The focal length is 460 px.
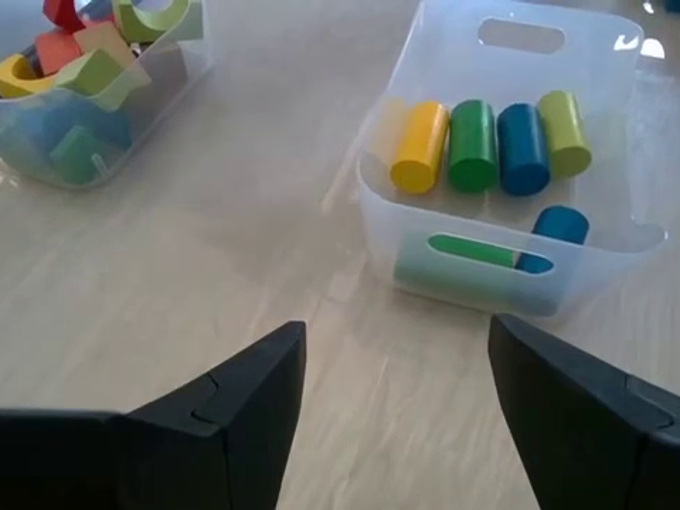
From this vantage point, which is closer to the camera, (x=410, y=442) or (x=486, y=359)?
(x=410, y=442)

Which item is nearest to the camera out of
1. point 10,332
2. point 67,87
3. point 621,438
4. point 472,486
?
point 621,438

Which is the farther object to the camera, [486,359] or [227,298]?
[227,298]

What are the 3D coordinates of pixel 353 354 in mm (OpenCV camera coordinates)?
(7, 54, 247)

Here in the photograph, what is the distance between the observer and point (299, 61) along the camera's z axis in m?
0.400

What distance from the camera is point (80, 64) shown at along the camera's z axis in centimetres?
29.3

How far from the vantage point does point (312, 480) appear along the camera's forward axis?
211mm

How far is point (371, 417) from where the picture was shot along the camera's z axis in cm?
22.8

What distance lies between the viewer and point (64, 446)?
0.114 feet

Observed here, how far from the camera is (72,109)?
28.5 centimetres

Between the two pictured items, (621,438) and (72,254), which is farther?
(72,254)

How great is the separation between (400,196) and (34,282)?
23.4 centimetres

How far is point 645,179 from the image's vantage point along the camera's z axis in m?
0.317

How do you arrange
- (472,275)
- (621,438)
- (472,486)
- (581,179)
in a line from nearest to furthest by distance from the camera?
(621,438) → (472,486) → (472,275) → (581,179)

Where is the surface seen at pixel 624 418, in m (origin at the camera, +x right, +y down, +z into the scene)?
(0.038, 0.022, 0.061)

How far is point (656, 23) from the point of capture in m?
0.430

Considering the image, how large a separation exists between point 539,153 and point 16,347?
32.4 cm

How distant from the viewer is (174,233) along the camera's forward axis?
0.295 meters

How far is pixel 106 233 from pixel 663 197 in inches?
14.58

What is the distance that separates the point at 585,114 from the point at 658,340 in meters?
0.184

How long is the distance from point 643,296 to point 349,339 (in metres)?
0.174

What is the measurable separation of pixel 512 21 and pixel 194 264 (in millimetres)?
256

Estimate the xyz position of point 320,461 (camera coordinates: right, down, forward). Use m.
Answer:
(-0.009, 0.098, 0.216)
